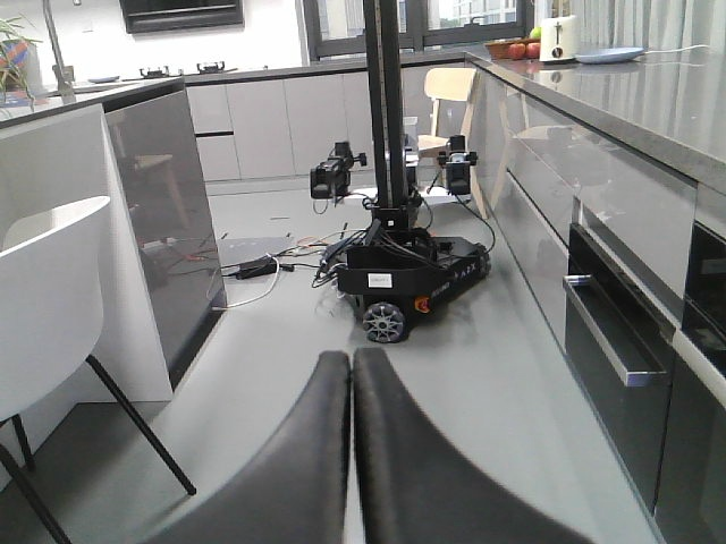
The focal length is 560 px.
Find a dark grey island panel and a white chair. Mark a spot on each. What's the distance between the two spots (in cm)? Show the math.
Dark grey island panel: pixel (160, 217), depth ≈ 178.4 cm
White chair: pixel (45, 307), depth ≈ 95.7 cm
Gap across the image ≈ 21.9 cm
Depth gap = 178.4 − 95.7 = 82.7 cm
Distance = √(gap across the image² + depth gap²) = √(21.9² + 82.7²) = 85.6 cm
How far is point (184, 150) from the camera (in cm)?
199.8
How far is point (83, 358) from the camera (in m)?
1.100
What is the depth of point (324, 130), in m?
4.001
